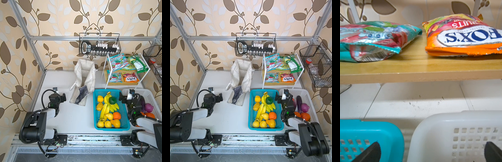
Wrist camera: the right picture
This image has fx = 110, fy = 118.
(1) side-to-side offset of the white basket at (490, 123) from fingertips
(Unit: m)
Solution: right 0.077 m
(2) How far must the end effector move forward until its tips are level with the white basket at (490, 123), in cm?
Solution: around 4.1 cm
